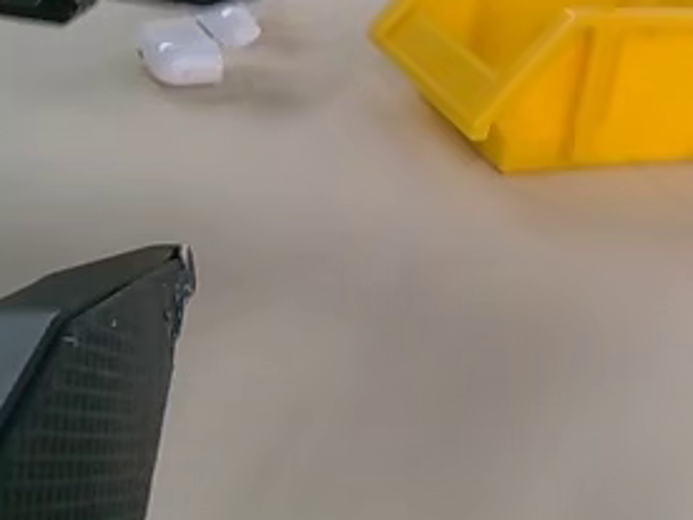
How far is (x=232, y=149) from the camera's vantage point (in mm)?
435

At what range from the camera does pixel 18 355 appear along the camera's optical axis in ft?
0.242

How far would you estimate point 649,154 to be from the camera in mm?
466

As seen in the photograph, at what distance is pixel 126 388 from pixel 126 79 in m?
0.425

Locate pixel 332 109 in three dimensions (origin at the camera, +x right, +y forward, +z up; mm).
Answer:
(-6, 487, 74)

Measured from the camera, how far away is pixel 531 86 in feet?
1.371

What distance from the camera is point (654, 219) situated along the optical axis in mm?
419

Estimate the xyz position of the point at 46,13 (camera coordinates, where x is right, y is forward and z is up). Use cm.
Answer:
(-10.0, 34.5, 8.3)

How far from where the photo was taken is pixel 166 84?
490 mm

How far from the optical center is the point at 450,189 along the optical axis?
423mm

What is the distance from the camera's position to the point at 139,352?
9.0 cm

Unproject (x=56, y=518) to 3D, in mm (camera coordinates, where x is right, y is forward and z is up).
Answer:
(-20, 72, -18)

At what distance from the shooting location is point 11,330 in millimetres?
77
